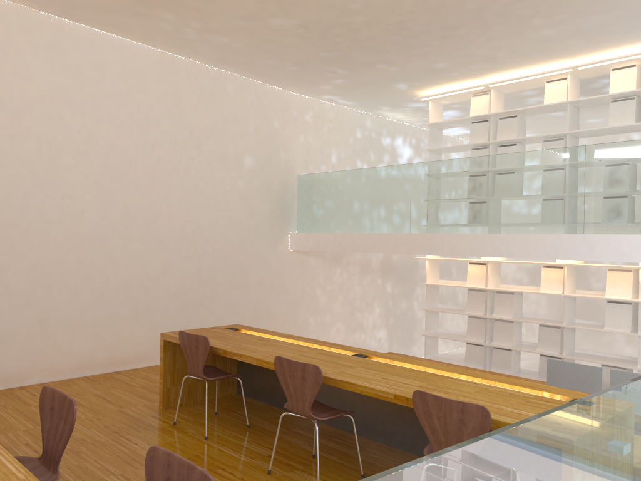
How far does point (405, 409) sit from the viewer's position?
3609 mm

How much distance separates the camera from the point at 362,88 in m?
7.03

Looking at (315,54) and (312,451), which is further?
(315,54)

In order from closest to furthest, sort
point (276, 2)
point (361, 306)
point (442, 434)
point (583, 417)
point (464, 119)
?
point (583, 417) → point (442, 434) → point (276, 2) → point (464, 119) → point (361, 306)

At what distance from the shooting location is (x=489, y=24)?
4955 mm

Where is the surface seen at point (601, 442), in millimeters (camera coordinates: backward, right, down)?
(-2219, 1125, 807)

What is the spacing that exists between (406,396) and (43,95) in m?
4.35

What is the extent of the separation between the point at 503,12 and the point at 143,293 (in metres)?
4.37

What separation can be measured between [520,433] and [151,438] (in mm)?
2739

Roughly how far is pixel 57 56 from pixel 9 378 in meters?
2.98

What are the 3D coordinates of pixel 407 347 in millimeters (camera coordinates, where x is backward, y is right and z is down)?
(-9150, 1439, 1770)

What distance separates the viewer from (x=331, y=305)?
309 inches

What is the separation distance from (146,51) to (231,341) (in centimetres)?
342

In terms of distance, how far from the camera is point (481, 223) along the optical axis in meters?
5.45

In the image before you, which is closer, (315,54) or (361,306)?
(315,54)

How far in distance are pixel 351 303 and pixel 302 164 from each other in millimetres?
2189

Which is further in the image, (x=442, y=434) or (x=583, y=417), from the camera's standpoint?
(x=442, y=434)

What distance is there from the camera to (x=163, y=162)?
19.6ft

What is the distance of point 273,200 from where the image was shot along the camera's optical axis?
7.07 m

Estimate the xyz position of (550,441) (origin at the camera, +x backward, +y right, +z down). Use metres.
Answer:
(-1.94, 0.81, 0.70)

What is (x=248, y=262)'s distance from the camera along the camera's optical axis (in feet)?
22.3

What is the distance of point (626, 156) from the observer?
454cm

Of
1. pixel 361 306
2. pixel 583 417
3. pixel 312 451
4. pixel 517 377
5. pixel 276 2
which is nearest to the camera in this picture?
pixel 583 417
